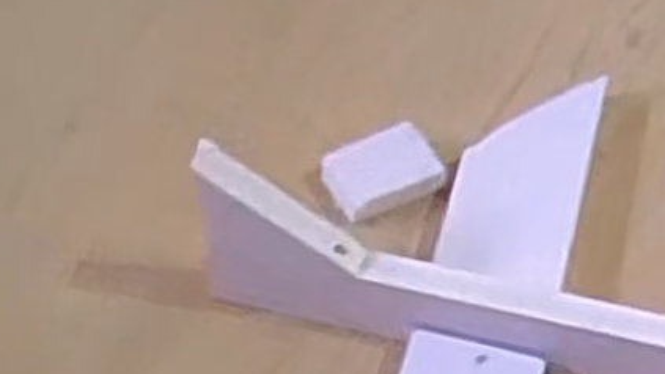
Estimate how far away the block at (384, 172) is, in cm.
71.8
